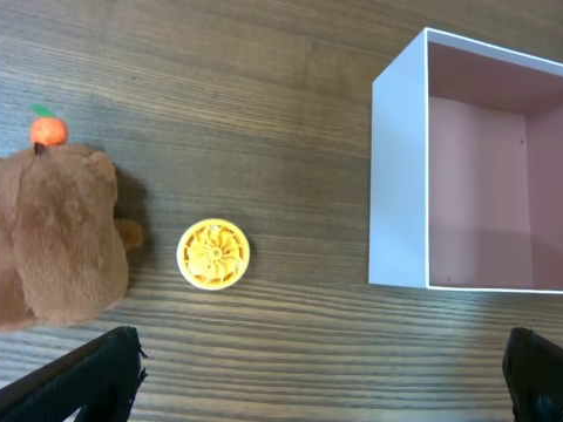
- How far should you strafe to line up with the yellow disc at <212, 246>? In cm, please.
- Left by 8.0 centimeters.
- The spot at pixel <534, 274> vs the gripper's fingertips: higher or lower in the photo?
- Higher.
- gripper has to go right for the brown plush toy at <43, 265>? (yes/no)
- No.
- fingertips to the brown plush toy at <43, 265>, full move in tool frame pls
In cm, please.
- Left by 14.4 centimeters, down by 3.8 centimeters, forward by 9.0 centimeters.
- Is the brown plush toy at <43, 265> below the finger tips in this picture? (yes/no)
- No.
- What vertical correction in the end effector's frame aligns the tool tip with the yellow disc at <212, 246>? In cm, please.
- Down by 7.0 centimeters.
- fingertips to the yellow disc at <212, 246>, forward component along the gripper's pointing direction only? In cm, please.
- 16.3 centimeters.
